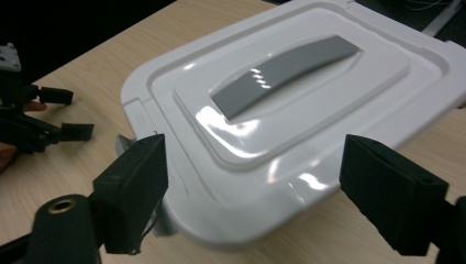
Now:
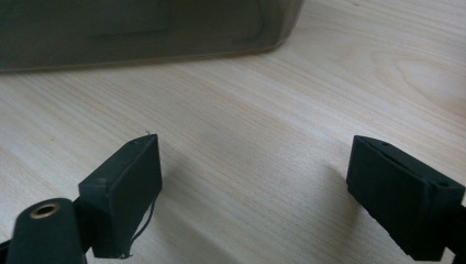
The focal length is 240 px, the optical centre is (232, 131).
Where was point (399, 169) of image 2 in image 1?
on the gripper
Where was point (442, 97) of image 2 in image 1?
out of view
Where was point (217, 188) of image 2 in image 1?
out of view
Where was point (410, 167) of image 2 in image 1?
on the gripper
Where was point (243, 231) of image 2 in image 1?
out of view
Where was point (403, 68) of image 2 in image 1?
out of view
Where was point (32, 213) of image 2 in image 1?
on the gripper
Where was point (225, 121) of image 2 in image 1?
out of view
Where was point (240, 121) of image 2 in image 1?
out of view
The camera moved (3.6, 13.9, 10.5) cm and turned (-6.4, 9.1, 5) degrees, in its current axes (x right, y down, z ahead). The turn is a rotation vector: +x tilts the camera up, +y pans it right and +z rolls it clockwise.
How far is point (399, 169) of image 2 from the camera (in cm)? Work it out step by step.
Same point in image 1: it moves with the camera, so can't triangulate
Depth by eye ≈ 6.6 cm
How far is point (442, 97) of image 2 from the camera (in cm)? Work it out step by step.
Same point in image 1: out of view, so can't triangulate
Depth by eye ≈ 12.5 cm
